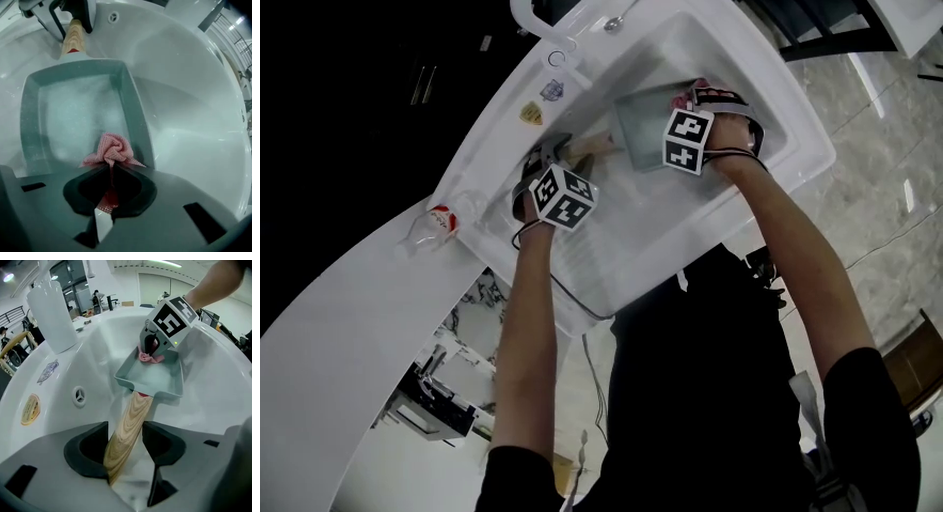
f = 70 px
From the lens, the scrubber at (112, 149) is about 10 centimetres away.
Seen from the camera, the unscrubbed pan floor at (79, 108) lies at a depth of 10 centimetres.
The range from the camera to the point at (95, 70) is 10 centimetres.
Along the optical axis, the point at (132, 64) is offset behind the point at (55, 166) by 4 centimetres.
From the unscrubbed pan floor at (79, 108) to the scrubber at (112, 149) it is 8 centimetres.
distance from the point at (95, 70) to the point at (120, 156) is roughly 15 centimetres
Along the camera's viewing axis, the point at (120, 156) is 10 centimetres out.
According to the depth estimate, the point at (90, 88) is 11 centimetres from the camera.
